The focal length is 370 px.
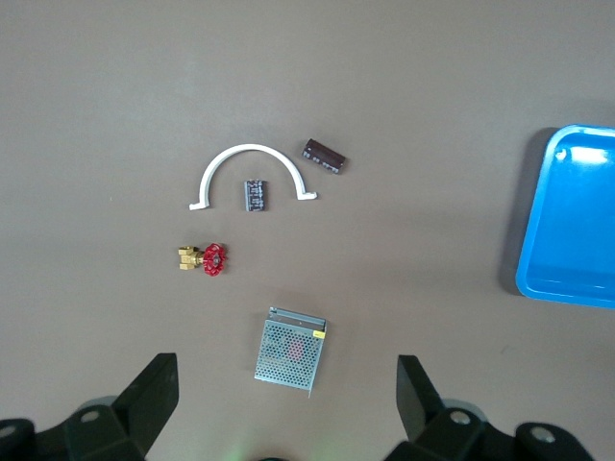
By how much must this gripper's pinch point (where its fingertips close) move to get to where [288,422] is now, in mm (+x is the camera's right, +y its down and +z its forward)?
(-30, 280, 512)

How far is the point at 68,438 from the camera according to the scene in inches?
3.77

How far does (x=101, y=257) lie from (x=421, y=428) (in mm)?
652

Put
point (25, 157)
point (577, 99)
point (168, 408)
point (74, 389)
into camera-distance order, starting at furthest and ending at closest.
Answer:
point (74, 389)
point (25, 157)
point (577, 99)
point (168, 408)

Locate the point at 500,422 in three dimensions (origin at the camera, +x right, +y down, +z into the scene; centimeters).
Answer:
(33.5, 33.1, 65.2)

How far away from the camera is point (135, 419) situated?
11.7 centimetres

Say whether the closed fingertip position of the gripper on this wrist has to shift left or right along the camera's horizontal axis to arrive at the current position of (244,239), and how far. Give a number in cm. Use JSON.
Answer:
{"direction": "left", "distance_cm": 9.9}

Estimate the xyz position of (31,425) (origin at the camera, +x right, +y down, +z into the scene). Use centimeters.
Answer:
(-7.8, 5.3, 10.3)

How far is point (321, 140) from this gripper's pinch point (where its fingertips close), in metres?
0.463

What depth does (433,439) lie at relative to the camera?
9.4 centimetres

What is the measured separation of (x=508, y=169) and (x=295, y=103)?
1.125 ft

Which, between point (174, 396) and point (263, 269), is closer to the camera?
point (174, 396)

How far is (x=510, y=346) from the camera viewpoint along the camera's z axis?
2.046 feet

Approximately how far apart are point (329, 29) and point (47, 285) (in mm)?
638

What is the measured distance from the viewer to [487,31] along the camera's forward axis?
53.4 cm

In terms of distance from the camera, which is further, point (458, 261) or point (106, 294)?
point (106, 294)

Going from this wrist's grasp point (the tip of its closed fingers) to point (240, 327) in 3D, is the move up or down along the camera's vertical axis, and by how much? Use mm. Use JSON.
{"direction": "down", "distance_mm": 98}

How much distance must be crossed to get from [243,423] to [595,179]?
0.714m

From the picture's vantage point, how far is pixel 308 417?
672 millimetres

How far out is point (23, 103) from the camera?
1.943ft

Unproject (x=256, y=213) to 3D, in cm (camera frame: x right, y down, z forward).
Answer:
(-8.8, -3.4, 60.6)

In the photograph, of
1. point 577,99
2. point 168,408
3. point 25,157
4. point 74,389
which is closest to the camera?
point 168,408

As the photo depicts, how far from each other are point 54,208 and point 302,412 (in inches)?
21.93

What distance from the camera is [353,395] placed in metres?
0.658

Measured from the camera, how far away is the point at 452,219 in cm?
58.9

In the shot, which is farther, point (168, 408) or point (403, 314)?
point (403, 314)

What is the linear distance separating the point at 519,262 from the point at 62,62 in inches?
30.12
